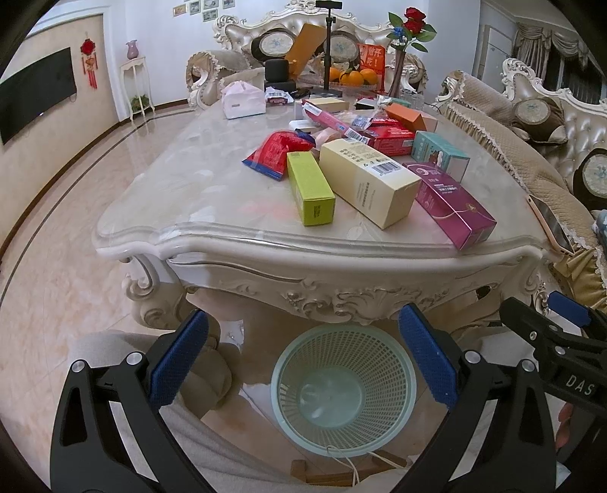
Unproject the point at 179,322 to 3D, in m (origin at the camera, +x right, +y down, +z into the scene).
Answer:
(-0.230, 0.141, 0.374)

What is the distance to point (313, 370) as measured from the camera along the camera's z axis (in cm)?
49.5

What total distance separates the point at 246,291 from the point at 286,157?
19.3 centimetres

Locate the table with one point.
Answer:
(197, 212)

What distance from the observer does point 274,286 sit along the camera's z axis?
12.15 inches

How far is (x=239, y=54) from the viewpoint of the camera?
4.695ft

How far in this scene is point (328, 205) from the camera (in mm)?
202

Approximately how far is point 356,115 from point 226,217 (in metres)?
0.248

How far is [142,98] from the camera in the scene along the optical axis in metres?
2.277

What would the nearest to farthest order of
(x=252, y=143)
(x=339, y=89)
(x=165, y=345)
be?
(x=165, y=345)
(x=252, y=143)
(x=339, y=89)

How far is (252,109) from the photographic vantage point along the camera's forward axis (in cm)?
45.0

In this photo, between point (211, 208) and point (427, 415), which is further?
point (427, 415)

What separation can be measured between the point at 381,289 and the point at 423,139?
0.232 metres

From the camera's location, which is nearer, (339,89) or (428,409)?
(428,409)

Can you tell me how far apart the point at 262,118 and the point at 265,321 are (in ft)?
1.782

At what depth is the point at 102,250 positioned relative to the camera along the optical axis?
0.663 ft

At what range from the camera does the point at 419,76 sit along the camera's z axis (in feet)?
3.788

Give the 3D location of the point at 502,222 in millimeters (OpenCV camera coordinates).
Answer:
(281, -34, 238)
